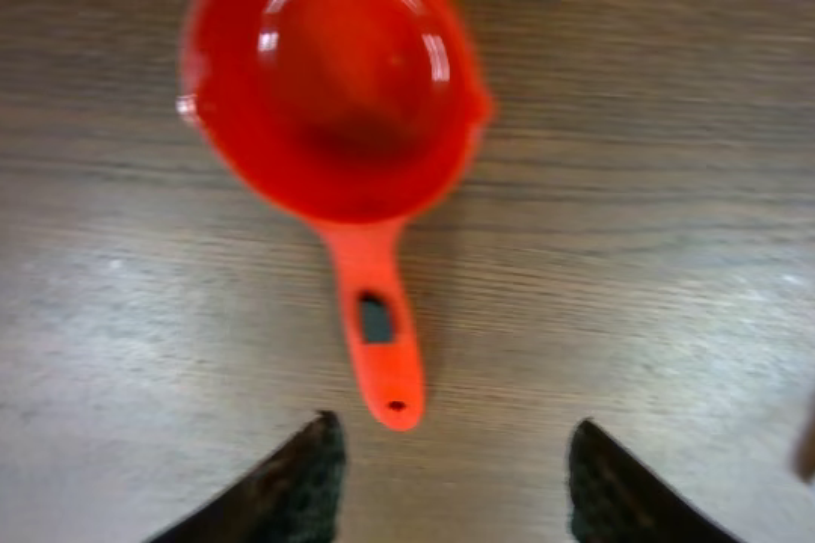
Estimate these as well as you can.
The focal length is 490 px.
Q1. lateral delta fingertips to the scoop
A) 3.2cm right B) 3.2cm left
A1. B

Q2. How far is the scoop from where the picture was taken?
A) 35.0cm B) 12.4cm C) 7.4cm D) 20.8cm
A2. B

